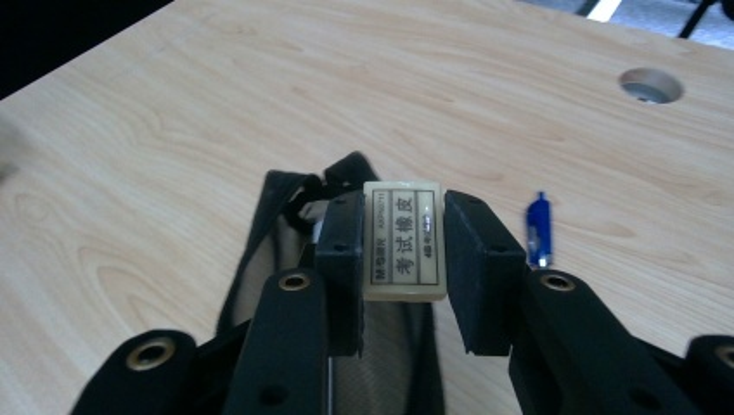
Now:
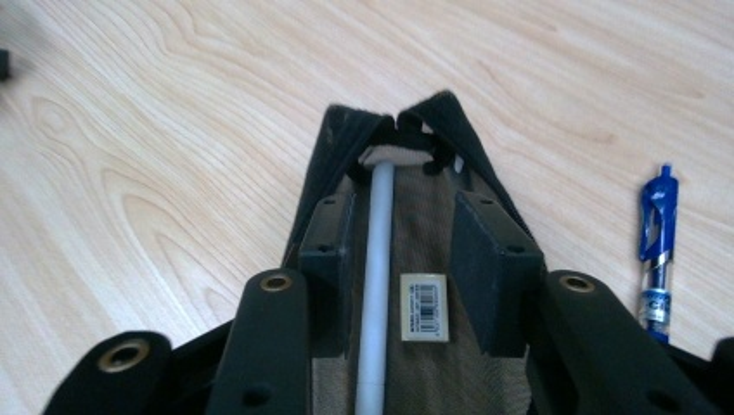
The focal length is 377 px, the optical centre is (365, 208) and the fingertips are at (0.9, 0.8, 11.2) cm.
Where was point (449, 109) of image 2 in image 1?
[360, 165]
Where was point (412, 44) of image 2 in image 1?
[341, 121]
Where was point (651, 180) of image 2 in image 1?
[532, 204]
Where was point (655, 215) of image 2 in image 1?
[537, 230]
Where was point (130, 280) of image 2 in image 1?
[105, 341]
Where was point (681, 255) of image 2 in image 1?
[560, 258]
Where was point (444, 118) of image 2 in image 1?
[356, 172]
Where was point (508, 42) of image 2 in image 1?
[416, 113]
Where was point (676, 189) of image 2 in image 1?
[548, 208]
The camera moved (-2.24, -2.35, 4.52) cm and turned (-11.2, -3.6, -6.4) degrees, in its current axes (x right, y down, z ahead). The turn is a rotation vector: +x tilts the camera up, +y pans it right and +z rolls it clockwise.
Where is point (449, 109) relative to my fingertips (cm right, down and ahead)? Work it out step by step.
In image 1: (360, 165)
Lens distortion: small
Without the rotation = (360, 165) rotated by (11.2, 3.6, 6.4) degrees = (393, 89)
Disparity in x = 393 - 449 = -56 px
Pixels from centre = 393 - 365 = 28 px
Depth = (focal length * move right - pixels from centre * move ahead) / disparity = (377 * (-2.24) - 28 * 4.52) / (-56) = (-844.48 - 126.56) / (-56) = -971.04 / (-56) = 17.3 cm
Right of the camera = (x - centre x) * depth / focal length = (449 - 365) * 17.3 / 377 = 3.9 cm
Down from the camera = (y - centre y) * depth / focal length = (109 - 208) * 17.3 / 377 = -4.5 cm
From the fingertips = (right, down, depth) - fingertips = (3.9, -4.5, 17.3) - (0.9, 0.8, 11.2) = (3.0, -5.3, 6.1) cm
Between the fingers? no
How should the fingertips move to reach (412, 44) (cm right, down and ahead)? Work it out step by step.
In image 1: (341, 121)
Lens distortion: small
Without the rotation = (341, 121) rotated by (11.2, 3.6, 6.4) degrees = (379, 38)
Disparity in x = 379 - 412 = -33 px
Pixels from centre = 379 - 365 = 14 px
Depth = (focal length * move right - pixels from centre * move ahead) / disparity = (377 * (-2.24) - 14 * 4.52) / (-33) = (-844.48 - 63.28) / (-33) = -907.76 / (-33) = 27.5 cm
Right of the camera ≈ 3.5 cm
Down from the camera ≈ -12.1 cm
From the fingertips = (right, down, depth) - fingertips = (3.5, -12.1, 27.5) - (0.9, 0.8, 11.2) = (2.6, -12.9, 16.3) cm
Between the fingers? no
